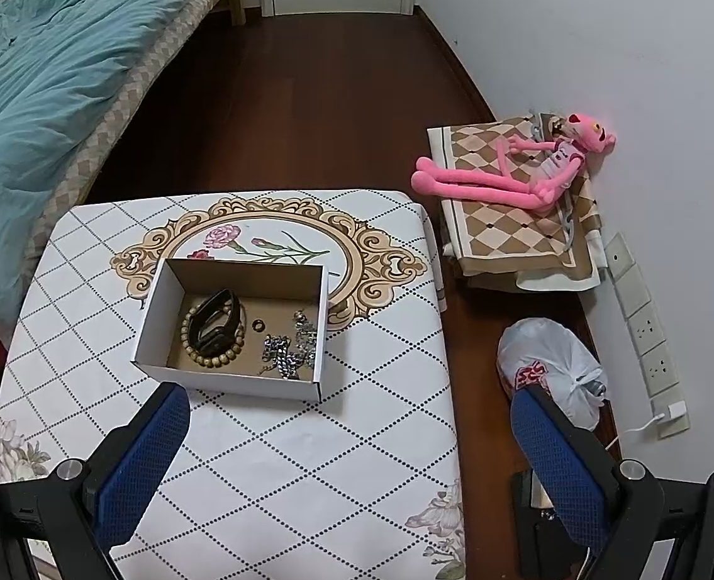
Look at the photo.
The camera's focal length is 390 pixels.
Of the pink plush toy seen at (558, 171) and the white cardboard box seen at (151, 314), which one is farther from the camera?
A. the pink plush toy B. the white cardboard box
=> A
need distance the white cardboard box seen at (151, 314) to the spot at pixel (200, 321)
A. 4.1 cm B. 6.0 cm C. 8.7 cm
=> B
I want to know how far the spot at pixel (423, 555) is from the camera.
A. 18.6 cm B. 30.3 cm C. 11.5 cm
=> B
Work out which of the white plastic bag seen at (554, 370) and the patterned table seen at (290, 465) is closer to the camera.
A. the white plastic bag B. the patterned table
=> B
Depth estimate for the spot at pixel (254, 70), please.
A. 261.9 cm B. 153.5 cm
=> B
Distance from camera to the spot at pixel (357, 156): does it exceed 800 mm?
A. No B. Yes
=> B
